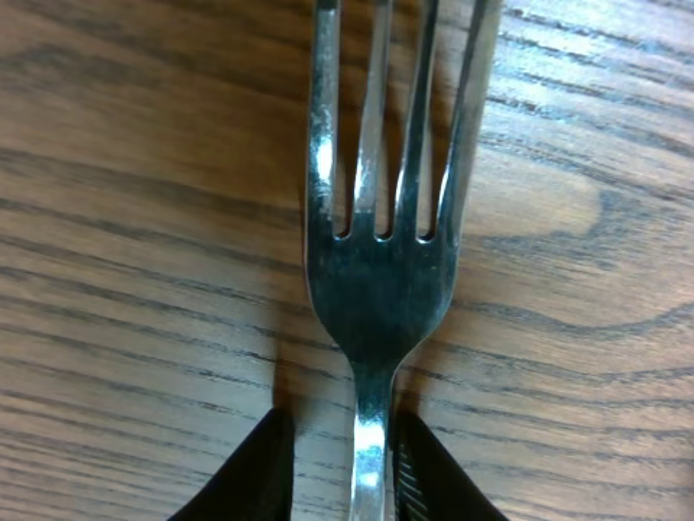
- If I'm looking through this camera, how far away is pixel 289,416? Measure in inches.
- 4 in
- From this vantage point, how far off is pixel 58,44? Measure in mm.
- 65 mm
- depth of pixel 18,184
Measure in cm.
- 8 cm
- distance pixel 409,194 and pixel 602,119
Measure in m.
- 0.03 m
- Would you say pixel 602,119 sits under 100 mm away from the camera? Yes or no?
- yes
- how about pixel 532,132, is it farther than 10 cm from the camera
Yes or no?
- no
